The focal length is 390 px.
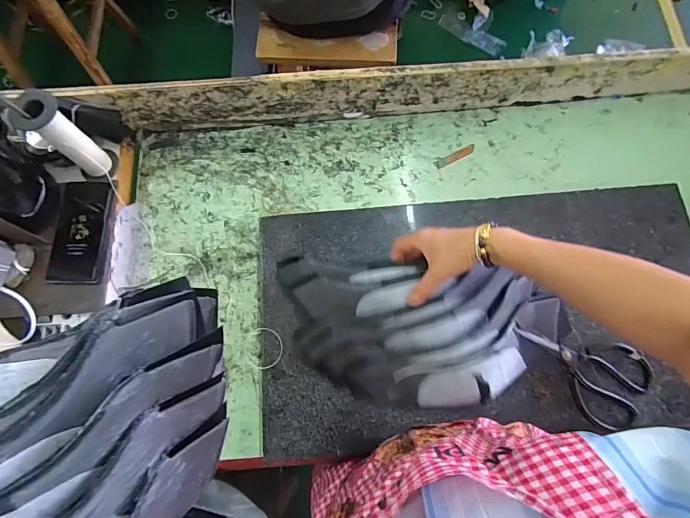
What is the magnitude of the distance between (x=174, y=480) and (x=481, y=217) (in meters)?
0.505

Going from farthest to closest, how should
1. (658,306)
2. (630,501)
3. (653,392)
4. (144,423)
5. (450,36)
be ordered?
(450,36) → (653,392) → (658,306) → (144,423) → (630,501)

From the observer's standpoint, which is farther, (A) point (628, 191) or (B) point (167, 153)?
(B) point (167, 153)

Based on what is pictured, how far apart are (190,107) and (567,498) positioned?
2.191 ft

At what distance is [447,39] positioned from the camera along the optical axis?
1.655 metres

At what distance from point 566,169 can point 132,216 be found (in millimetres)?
706

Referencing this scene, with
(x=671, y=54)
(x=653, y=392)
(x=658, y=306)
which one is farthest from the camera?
(x=671, y=54)

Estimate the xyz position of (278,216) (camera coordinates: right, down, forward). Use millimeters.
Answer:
(-100, -64, 592)

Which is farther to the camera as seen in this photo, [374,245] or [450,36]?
[450,36]

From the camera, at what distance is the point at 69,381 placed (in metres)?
0.239

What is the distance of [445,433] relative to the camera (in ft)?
1.416

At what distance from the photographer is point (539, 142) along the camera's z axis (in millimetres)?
654

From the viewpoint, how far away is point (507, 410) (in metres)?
0.512

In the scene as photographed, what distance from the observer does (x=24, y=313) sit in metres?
0.548

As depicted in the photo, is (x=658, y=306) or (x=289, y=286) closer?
(x=658, y=306)

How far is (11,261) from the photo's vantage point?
55.1 centimetres

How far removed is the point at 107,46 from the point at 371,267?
65.51 inches

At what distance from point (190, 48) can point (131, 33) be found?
0.257 metres

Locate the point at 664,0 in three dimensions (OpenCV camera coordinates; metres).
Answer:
(1.383, -1.115, 1.695)

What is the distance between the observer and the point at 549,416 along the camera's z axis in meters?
0.512

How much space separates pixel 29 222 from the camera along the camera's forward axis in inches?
21.81

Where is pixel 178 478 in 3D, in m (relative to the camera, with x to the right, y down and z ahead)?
(-0.112, 0.147, 0.264)

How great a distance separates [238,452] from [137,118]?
21.37 inches
